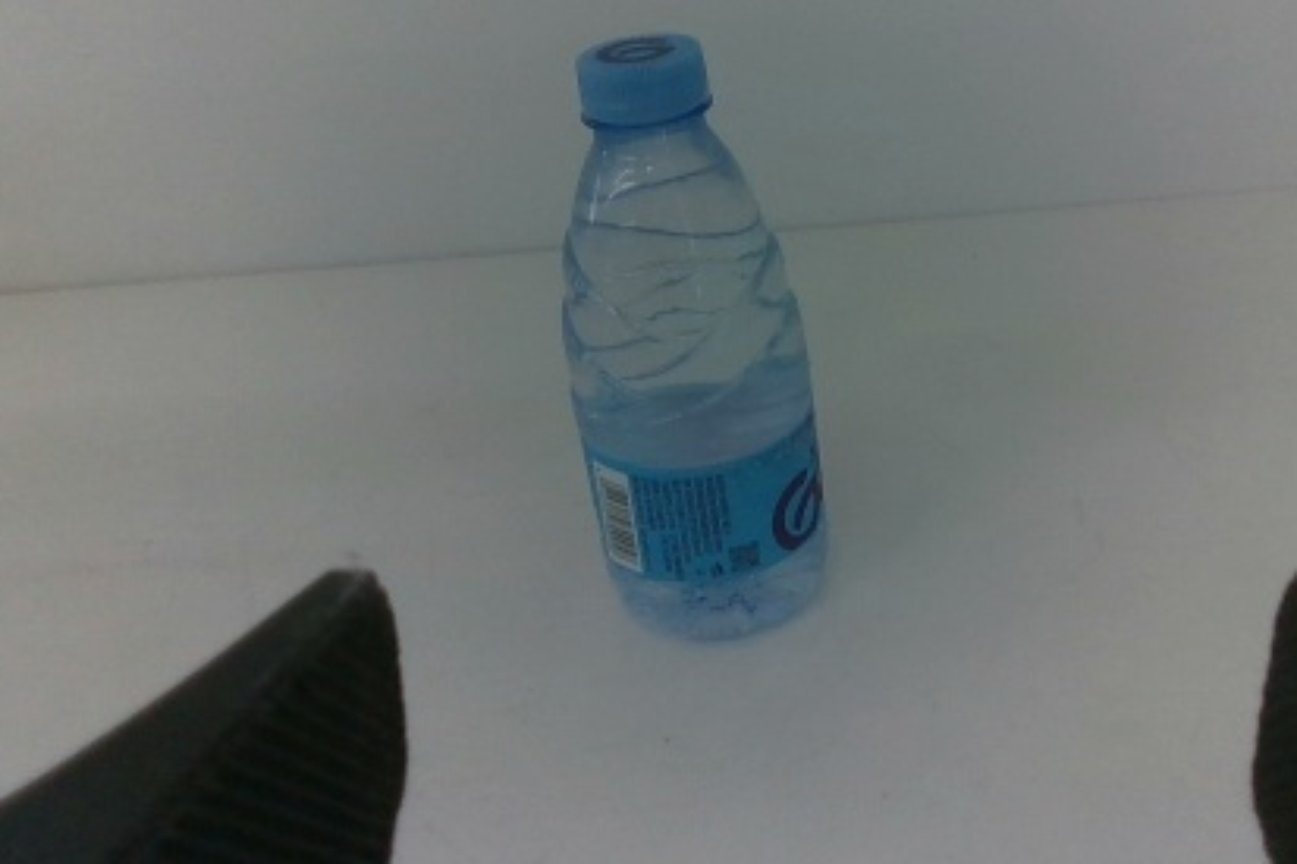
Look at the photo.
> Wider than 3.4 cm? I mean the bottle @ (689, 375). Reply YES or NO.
YES.
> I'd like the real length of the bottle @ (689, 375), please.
16.0 cm.
